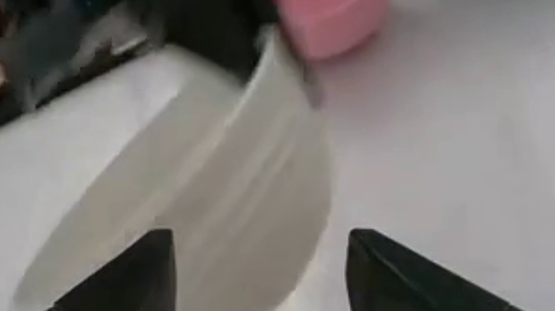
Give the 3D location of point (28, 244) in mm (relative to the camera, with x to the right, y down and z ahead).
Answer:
(-239, 86, 554)

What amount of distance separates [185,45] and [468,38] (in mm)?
344

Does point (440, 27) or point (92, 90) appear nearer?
point (440, 27)

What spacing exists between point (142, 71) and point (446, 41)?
333 millimetres

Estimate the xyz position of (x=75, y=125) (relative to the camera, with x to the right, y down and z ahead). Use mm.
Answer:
(-229, -34, 659)

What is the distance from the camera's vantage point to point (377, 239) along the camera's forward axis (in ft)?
0.342

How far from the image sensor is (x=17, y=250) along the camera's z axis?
21.88 inches

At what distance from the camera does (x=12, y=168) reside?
65.1 centimetres

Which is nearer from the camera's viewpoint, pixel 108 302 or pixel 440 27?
pixel 108 302

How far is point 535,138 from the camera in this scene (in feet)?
1.448

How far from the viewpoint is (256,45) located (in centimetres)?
24.8

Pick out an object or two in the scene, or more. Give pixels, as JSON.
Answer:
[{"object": "beige bowl", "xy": [200, 216]}]

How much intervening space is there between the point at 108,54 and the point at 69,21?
509mm

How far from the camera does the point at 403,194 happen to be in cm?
44.8

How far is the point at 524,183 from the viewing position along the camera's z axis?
42.1 cm

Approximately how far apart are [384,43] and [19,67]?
0.394m

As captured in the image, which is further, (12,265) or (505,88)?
(12,265)

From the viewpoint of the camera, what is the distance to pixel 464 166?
1.463 feet
